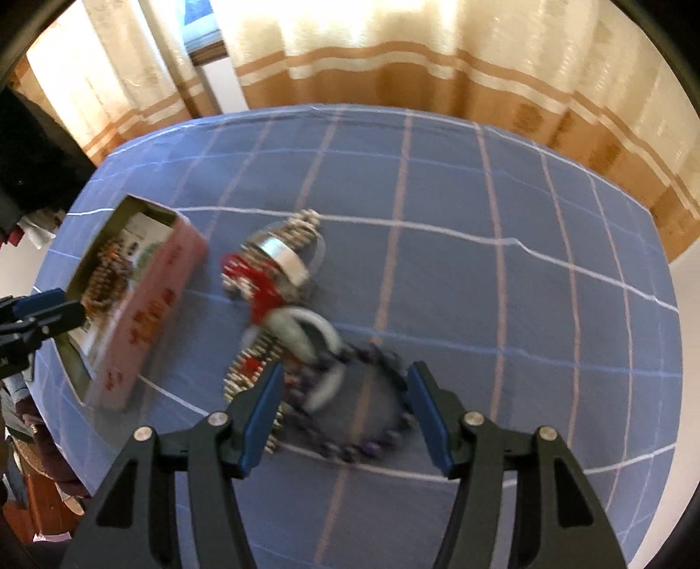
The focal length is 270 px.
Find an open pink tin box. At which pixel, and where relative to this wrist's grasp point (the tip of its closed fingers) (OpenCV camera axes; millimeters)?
(145, 324), offset (-171, -14, 57)

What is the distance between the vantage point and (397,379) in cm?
16.7

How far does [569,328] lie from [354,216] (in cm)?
21.1

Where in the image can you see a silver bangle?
(285, 258)

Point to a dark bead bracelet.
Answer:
(362,437)

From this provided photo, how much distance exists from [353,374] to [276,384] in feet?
0.266

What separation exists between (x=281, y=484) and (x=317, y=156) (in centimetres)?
30.1

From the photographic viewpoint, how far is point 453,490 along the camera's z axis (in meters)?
0.133

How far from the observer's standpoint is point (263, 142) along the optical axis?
0.282 meters

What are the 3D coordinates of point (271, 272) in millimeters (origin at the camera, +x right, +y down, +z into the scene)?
(-52, -19, 191)

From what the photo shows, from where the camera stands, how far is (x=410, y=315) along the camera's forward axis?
0.184 metres

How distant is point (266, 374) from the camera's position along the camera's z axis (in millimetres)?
101

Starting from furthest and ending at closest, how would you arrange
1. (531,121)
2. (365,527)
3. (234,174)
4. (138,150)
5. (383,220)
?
(531,121) > (138,150) > (234,174) > (383,220) > (365,527)

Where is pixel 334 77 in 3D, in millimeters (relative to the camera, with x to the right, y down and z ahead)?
(-17, -535, 485)

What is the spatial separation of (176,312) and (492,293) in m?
0.266

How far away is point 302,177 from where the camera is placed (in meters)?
0.249

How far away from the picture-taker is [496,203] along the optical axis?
0.695ft

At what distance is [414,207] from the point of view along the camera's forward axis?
0.719ft

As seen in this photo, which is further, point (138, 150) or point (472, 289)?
point (138, 150)

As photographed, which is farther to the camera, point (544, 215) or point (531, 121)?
point (531, 121)
